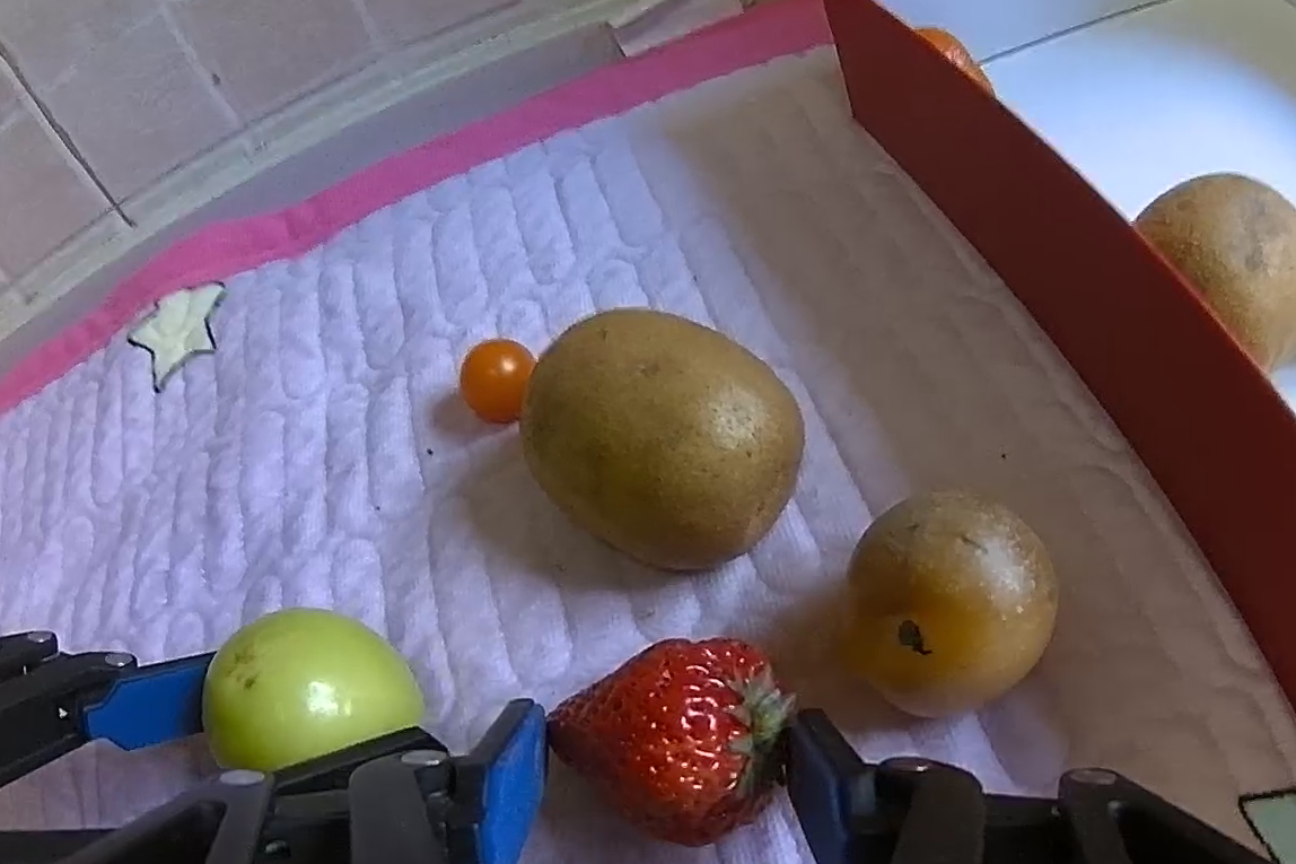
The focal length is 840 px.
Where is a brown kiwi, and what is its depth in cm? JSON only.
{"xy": [660, 436], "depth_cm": 17.3}
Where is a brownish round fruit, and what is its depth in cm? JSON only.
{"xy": [947, 601], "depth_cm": 15.0}
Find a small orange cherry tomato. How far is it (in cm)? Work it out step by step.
Pixel: (496, 381)
Endpoints: (481, 421), (505, 338)
Span in pixels = √((505 − 481)² + (421 − 338)²) = 86 px
Real span ≈ 2.4 cm
Distance from the camera = focal length × real span / span in pixels = 840 × 2.4 / 86 = 23.4 cm
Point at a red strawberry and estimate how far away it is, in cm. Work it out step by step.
Pixel: (671, 739)
Endpoints: (606, 795), (775, 684)
Span in pixels = √((775 − 606)² + (795 − 684)²) = 202 px
Real span ≈ 3.3 cm
Distance from the camera = focal length × real span / span in pixels = 840 × 3.3 / 202 = 13.7 cm
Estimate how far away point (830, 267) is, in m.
0.242
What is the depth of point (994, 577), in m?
0.149
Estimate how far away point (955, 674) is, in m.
0.152
